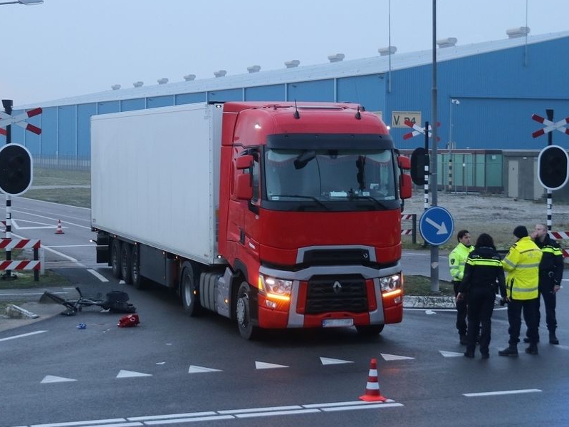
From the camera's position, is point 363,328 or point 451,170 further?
point 451,170

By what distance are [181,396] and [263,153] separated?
449 centimetres

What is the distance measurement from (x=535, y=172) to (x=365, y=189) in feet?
136

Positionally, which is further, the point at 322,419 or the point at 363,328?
the point at 363,328

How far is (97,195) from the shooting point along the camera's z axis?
24.1 m

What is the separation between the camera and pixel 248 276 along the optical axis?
46.9 feet

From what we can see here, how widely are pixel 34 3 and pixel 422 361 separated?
21486 millimetres

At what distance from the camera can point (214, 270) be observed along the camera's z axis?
53.7 feet

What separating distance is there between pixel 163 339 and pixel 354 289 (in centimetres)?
311

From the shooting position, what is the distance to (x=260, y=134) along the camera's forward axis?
1425 centimetres

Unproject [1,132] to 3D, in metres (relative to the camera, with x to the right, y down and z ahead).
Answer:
(-7.71, -2.19, 26.11)

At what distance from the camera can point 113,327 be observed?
16195mm

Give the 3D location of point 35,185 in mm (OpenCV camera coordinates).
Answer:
(-19739, -2199, 75880)

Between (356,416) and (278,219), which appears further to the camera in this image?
(278,219)

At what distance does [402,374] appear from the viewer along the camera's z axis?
39.8 feet

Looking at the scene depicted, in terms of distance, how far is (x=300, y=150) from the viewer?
14.0 meters

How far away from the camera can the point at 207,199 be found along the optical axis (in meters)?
15.8

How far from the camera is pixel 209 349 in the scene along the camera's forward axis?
13938 mm

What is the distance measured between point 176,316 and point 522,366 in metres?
6.94

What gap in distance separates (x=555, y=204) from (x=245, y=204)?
130 feet

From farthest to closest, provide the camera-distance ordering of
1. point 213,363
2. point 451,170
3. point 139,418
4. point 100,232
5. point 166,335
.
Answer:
point 451,170, point 100,232, point 166,335, point 213,363, point 139,418

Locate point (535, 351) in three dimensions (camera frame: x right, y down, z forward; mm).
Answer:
(3596, 1982, 13817)

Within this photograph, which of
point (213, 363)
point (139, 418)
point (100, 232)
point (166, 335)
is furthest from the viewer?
point (100, 232)
